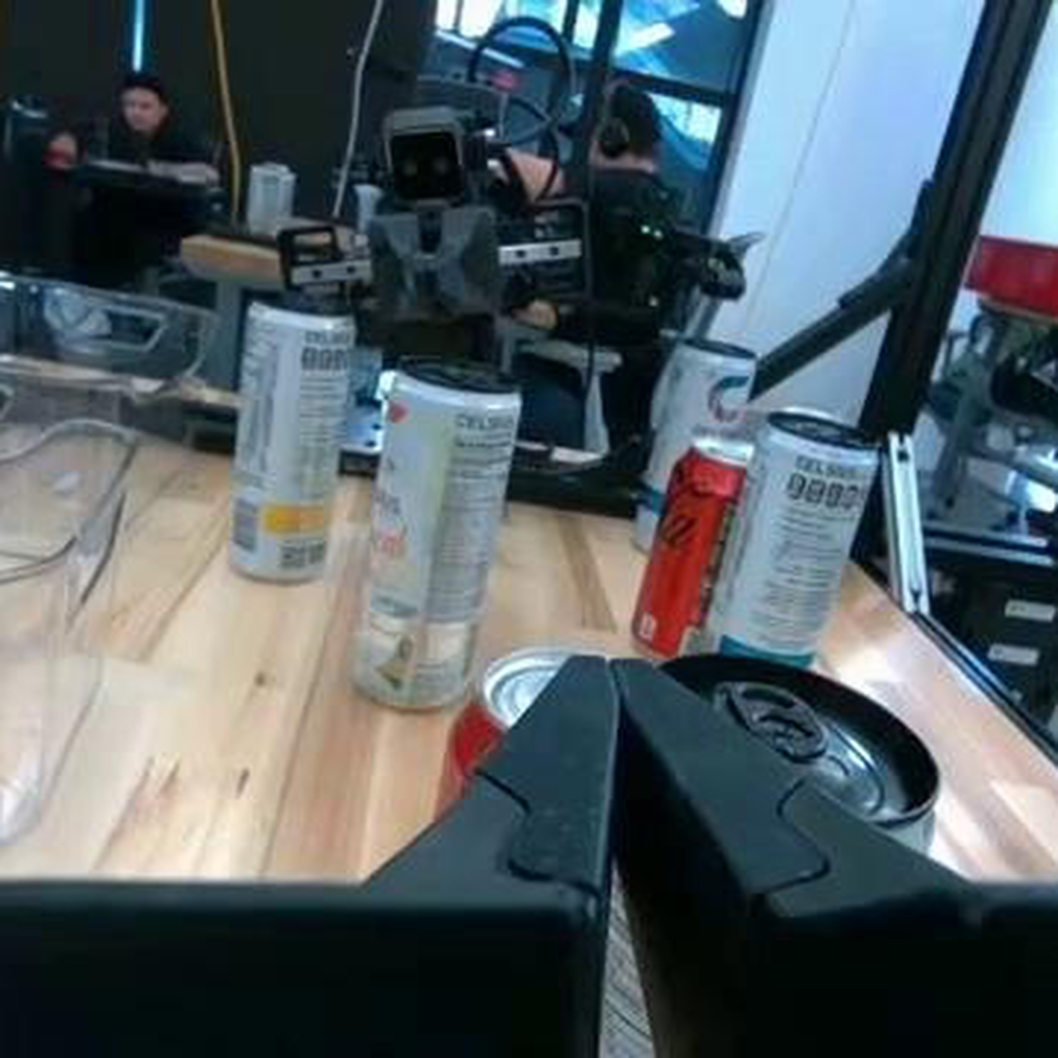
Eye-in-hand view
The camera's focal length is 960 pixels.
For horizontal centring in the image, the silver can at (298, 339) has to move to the right.
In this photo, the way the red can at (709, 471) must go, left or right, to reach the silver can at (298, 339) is left.
